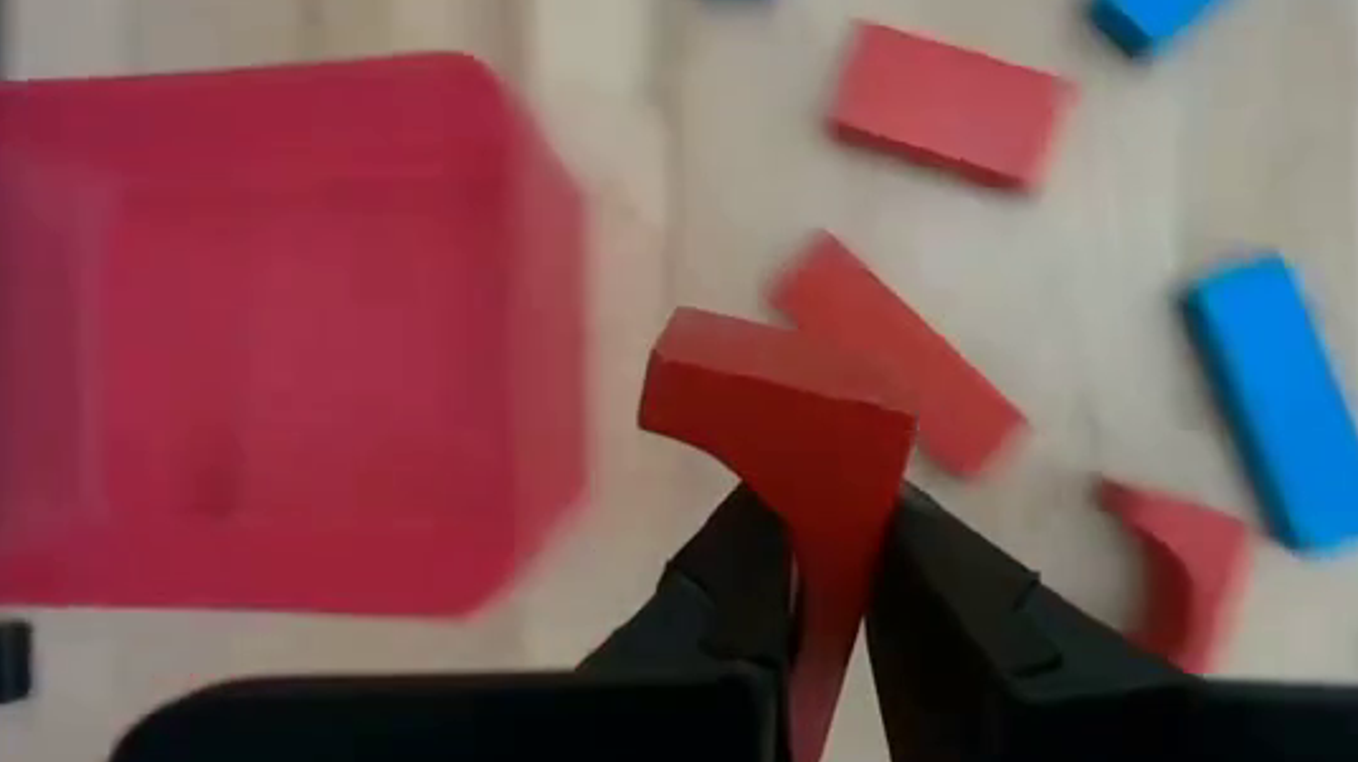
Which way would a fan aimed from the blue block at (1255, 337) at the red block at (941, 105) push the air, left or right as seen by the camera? left
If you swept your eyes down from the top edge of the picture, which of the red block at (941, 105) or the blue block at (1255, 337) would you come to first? the red block
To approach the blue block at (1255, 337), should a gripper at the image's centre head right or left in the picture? right
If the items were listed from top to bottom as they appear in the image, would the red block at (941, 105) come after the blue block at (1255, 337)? no
